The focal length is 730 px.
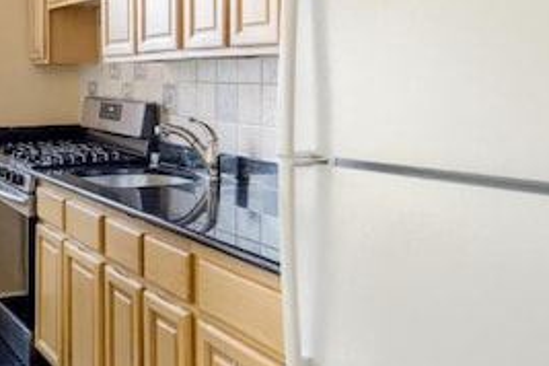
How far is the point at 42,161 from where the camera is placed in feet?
10.5

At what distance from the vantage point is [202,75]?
3090 mm

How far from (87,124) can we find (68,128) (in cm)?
29

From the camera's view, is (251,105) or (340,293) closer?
(340,293)

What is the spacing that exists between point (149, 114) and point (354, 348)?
2354 mm

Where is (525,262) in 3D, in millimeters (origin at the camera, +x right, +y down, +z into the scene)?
(311, 97, 926)

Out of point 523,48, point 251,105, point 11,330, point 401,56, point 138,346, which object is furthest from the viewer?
point 11,330

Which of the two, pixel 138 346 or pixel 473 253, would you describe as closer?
pixel 473 253

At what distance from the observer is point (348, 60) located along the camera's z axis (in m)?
1.18

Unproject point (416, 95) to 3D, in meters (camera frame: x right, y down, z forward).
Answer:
(0.20, -0.13, 1.06)

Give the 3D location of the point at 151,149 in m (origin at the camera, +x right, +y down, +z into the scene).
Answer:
(-0.58, -0.16, 3.37)

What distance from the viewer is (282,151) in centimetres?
130

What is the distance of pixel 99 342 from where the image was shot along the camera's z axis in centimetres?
246

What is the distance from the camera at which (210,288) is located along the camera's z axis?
1.81 metres

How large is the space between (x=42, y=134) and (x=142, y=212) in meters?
2.28

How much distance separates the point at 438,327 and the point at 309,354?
0.33m

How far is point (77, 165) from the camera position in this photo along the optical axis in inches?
125

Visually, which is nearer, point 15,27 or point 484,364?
point 484,364

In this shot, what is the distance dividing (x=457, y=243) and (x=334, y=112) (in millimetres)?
325

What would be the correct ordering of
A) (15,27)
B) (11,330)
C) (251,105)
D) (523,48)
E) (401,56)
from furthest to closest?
(15,27), (11,330), (251,105), (401,56), (523,48)

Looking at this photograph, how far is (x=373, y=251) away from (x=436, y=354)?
7.3 inches

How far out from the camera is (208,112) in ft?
10.0

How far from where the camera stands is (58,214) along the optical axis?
276 cm
